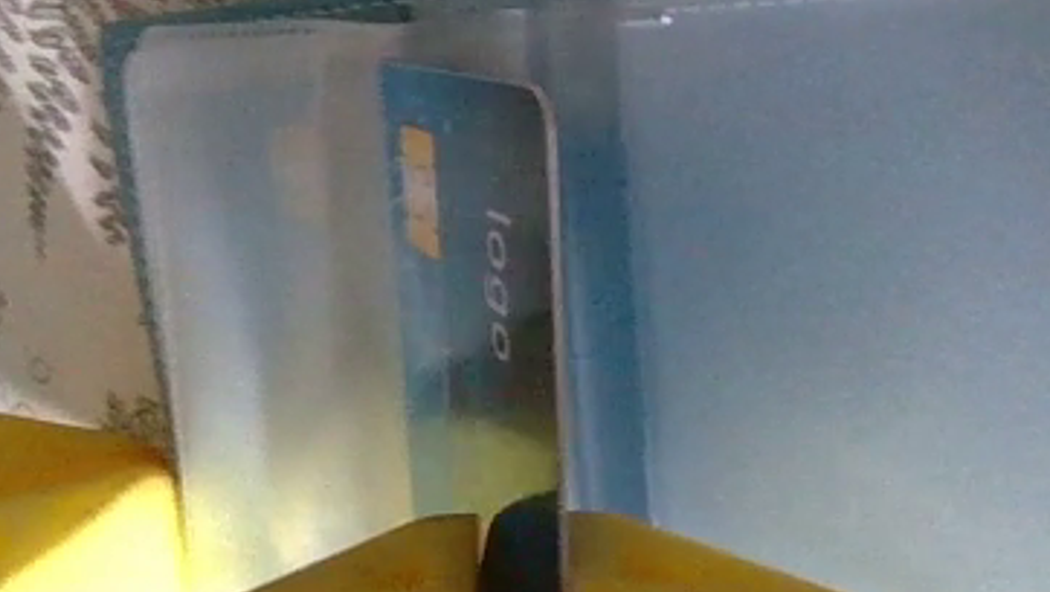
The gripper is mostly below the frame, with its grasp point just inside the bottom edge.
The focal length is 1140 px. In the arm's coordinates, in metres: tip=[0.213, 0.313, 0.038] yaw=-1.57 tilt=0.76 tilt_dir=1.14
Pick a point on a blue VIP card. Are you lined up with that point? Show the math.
Blue VIP card: at (471, 140)
Where the gripper would land if lowered straight down: (607, 518)
Error right in the picture: about -0.012 m
Error up in the picture: about 0.034 m
Picture right, in the arm's axes = (cos(yaw), sin(yaw)) = (cos(-1.57), sin(-1.57)) = (0.001, -1.000)
Picture up, in the arm's axes = (-sin(yaw), cos(yaw)) = (1.000, 0.001)
Move = error right * picture right + error up * picture up = -0.012 * (0.001, -1.000) + 0.034 * (1.000, 0.001) = (0.034, 0.012) m
Target = tip + move = (0.213, 0.313) + (0.034, 0.012) = (0.247, 0.325) m
Distance to move = sqrt(0.034^2 + 0.012^2) = 0.036 m
Lined up (within 0.02 m)? 0.036 >= 0.02, so no
